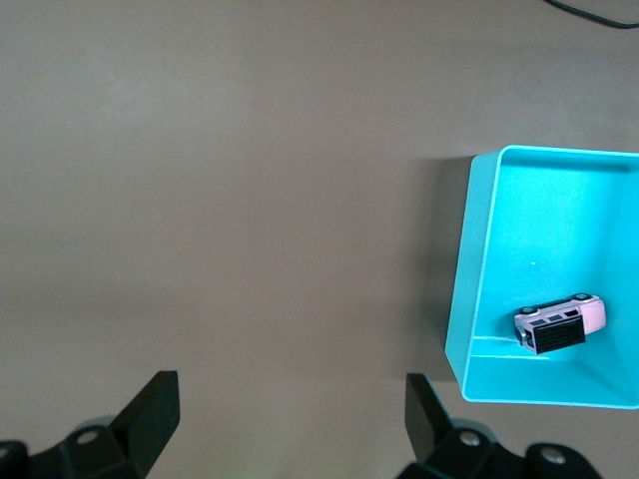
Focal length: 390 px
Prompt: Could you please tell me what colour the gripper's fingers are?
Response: The gripper's fingers are black.

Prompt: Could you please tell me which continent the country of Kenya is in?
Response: Kenya is in Africa.

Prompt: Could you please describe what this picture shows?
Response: A toy vehicle sits inside a bright blue plastic container on a plain greyish-beige surface, with two black gripper fingers at the bottom edge and part of a dark cable at the top right.

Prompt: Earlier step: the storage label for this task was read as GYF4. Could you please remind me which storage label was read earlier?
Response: The storage label read earlier was GYF4.

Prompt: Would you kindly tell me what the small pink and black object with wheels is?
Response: A toy car.

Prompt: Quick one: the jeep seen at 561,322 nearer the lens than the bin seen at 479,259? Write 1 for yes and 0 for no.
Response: 0

